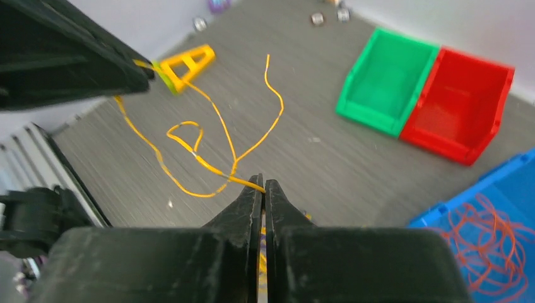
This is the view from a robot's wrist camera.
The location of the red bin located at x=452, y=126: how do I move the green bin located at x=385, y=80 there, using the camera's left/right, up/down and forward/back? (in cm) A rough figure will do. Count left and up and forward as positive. -10, -10, -6
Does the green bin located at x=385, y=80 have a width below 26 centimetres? yes
